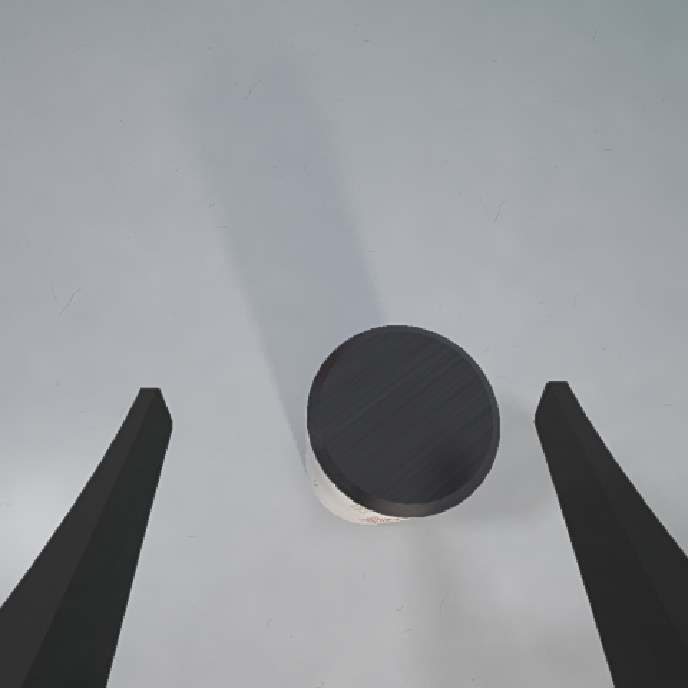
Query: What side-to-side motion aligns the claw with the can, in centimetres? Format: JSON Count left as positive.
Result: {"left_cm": -1.7}
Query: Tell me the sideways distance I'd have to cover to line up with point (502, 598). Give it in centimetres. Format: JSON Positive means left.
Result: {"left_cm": -8.3}
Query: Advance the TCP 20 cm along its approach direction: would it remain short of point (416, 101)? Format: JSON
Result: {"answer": true}
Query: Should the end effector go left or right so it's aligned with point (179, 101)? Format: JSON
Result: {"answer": "left"}
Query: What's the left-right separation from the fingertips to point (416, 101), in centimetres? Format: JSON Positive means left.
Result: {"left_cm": -5.4}
